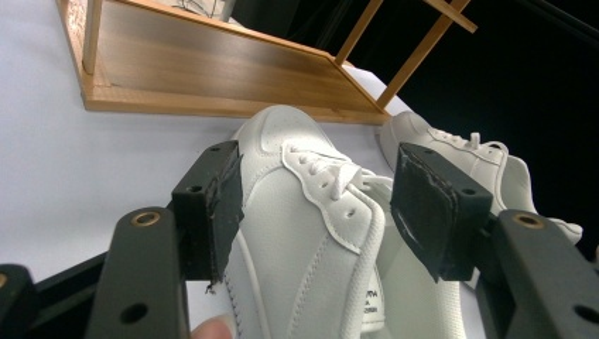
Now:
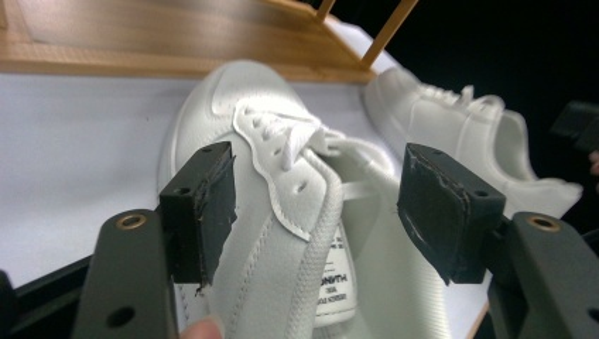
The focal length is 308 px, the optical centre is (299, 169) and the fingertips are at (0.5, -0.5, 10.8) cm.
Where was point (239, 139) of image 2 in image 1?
[288, 173]
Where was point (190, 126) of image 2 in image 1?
[242, 160]
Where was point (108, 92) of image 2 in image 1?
[166, 128]
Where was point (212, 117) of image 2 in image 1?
[262, 154]
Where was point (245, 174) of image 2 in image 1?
[298, 202]
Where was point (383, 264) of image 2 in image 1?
[407, 285]
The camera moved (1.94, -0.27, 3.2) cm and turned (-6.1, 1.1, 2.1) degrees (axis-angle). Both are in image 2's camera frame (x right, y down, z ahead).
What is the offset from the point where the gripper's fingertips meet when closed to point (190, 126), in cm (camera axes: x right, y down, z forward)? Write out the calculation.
In image 1: (242, 160)
Lens distortion: small
Corrected for the turn = (242, 160) rotated by (6.1, -1.1, -2.1) degrees = (234, 129)
Parallax in x = 234 − 190 = 44 px
Pixels from centre = 234 − 299 = -65 px
Depth = (focal length × move right − pixels from centre × move ahead) ÷ parallax = (308 × 1.94 − (-65) × 3.2) ÷ 44 = (597.52 − (-208)) ÷ 44 = 805.52 ÷ 44 = 18.3 cm
Right of the camera = (x − centre x) × depth ÷ focal length = (190 − 299) × 18.3 ÷ 308 = -6.5 cm
Down from the camera = (y − centre y) × depth ÷ focal length = (126 − 169) × 18.3 ÷ 308 = -2.6 cm
From the fingertips = (right, down, depth) − fingertips = (-6.5, -2.6, 18.3) − (0.5, -0.5, 10.8) = (-7.0, -2.1, 7.5) cm
Would the fingertips close on that exact spot? no
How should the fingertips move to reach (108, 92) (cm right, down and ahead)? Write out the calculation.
In image 1: (166, 128)
Lens distortion: small
Corrected for the turn = (166, 128) rotated by (6.1, -1.1, -2.1) degrees = (154, 99)
Parallax in x = 154 − 108 = 46 px
Pixels from centre = 154 − 299 = -145 px
Depth = (focal length × move right − pixels from centre × move ahead) ÷ parallax = (308 × 1.94 − (-145) × 3.2) ÷ 46 = (597.52 − (-464)) ÷ 46 = 1061.52 ÷ 46 = 23.1 cm
Right of the camera ≈ -14.6 cm
Down from the camera ≈ -5.8 cm
From the fingertips = (right, down, depth) − fingertips = (-14.6, -5.8, 23.1) − (0.5, -0.5, 10.8) = (-15.1, -5.3, 12.3) cm
Would the fingertips close on that exact spot? no
